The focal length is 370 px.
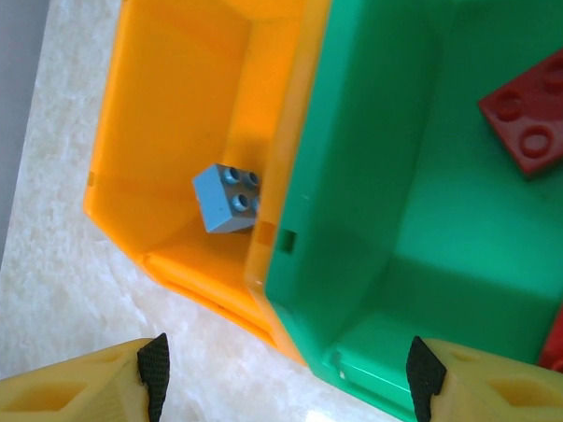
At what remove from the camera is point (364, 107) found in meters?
0.116

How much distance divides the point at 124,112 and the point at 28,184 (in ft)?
1.060

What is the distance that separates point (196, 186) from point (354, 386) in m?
0.125

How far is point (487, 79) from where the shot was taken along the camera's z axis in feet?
0.492

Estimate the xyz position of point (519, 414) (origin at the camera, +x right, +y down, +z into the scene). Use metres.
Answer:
(0.037, 0.032, 0.056)

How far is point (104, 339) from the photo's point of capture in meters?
0.304

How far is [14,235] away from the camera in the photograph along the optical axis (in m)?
0.436

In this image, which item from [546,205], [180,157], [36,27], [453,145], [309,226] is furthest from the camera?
[36,27]

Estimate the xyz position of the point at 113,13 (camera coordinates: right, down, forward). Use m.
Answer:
(-0.156, -0.183, 0.342)

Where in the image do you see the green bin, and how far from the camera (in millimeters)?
(397, 176), 151 millimeters

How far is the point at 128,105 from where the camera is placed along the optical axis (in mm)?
184

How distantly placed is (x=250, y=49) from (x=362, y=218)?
0.150 m

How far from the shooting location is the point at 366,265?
14.7cm

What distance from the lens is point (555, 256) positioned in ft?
0.432

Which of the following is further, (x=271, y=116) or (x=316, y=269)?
(x=271, y=116)

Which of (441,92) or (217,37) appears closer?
(441,92)

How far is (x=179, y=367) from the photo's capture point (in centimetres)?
24.7

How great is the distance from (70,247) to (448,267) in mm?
338
